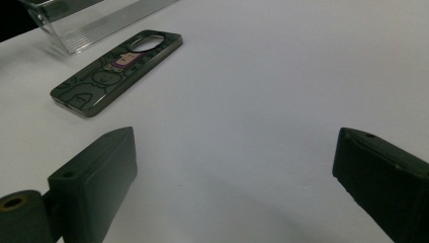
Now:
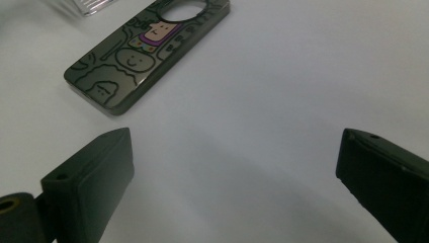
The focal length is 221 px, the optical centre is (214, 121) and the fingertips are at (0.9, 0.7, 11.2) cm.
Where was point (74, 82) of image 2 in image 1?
[58, 96]
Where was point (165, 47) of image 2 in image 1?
[130, 68]
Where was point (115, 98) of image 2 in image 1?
[89, 103]
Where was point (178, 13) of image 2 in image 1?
[142, 46]
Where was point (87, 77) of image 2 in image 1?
[68, 92]
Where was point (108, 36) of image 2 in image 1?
[88, 65]
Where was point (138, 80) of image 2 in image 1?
[107, 90]
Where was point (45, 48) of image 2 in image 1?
[36, 78]
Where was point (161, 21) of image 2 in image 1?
[129, 52]
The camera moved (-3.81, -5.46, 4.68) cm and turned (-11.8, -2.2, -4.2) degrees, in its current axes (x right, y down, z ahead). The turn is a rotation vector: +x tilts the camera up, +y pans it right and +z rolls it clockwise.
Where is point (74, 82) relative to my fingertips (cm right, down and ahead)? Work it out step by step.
Same point in image 1: (58, 96)
Lens distortion: small
Corrected for the turn = (58, 96) rotated by (11.8, 2.2, 4.2) degrees = (67, 38)
Parallax in y = 38 − 82 = -44 px
Pixels from centre = 38 − 121 = -83 px
Depth = (focal length × move down − pixels from centre × move ahead) / parallax = (221 × (-5.46) − (-83) × 4.68) / (-44) = (-1206.66 − (-388.44)) / (-44) = -818.22 / (-44) = 18.6 cm
Right of the camera ≈ -11.9 cm
Down from the camera ≈ -3.3 cm
Offset = (right, down, depth) − fingertips = (-11.9, -3.3, 18.6) − (0.9, 0.7, 11.2) = (-12.8, -4.0, 7.4) cm
Between the fingers? no
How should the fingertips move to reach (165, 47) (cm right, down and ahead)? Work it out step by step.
Same point in image 1: (130, 68)
Lens distortion: small
Corrected for the turn = (130, 68) rotated by (11.8, 2.2, 4.2) degrees = (140, 11)
Parallax in y = 11 − 47 = -36 px
Pixels from centre = 11 − 121 = -110 px
Depth = (focal length × move down − pixels from centre × move ahead) / parallax = (221 × (-5.46) − (-110) × 4.68) / (-36) = (-1206.66 − (-514.8)) / (-36) = -691.86 / (-36) = 19.2 cm
Right of the camera = (x − centre x) × depth / focal length = (165 − 214) × 19.2 / 221 = -4.3 cm
Down from the camera = (y − centre y) × depth / focal length = (47 − 121) × 19.2 / 221 = -6.4 cm
Offset = (right, down, depth) − fingertips = (-4.3, -6.4, 19.2) − (0.9, 0.7, 11.2) = (-5.2, -7.1, 8.0) cm
Between the fingers? no
